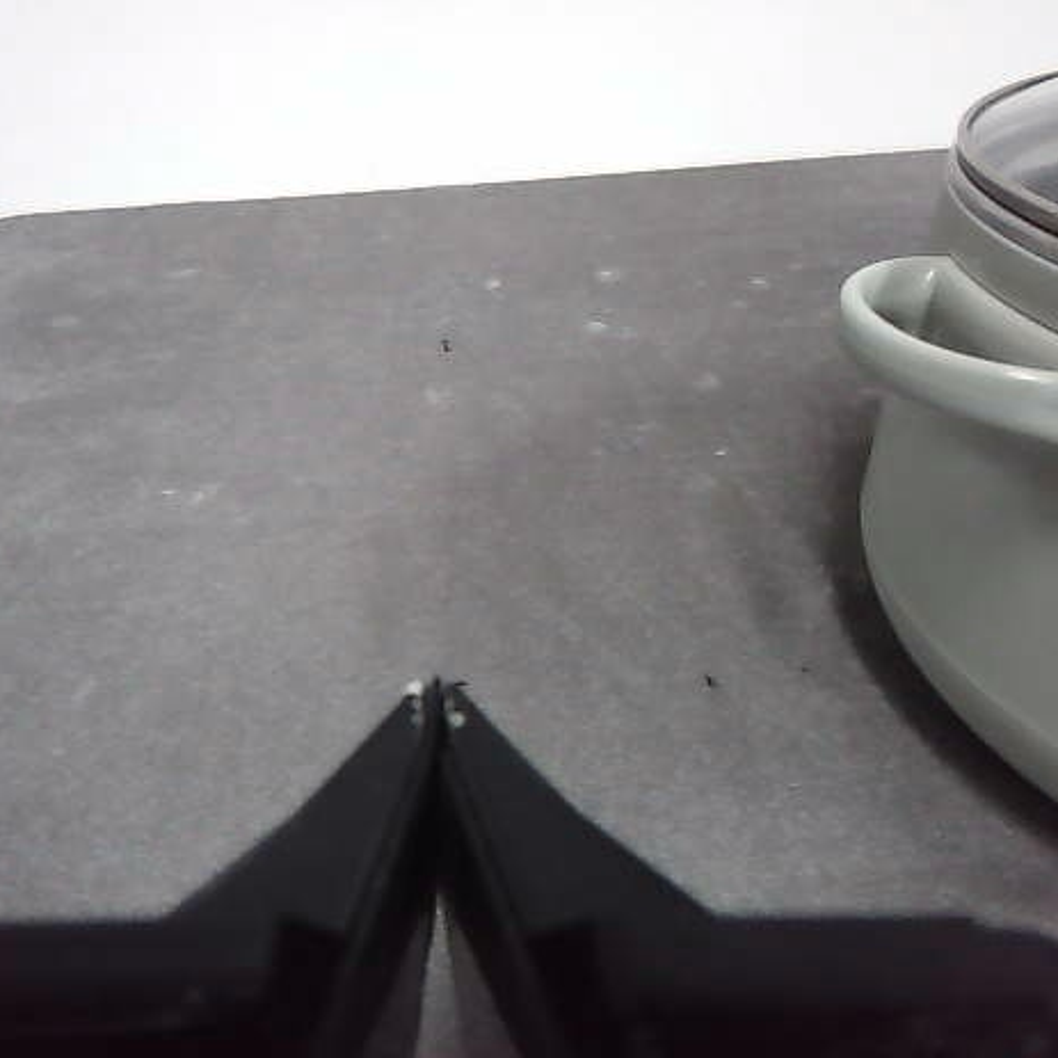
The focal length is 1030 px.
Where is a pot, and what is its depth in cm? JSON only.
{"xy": [1004, 499], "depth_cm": 22.1}
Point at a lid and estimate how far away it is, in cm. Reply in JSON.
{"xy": [1054, 145], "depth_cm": 29.0}
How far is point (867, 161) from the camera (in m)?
0.721
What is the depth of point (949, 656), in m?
0.250
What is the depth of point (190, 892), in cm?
25.2
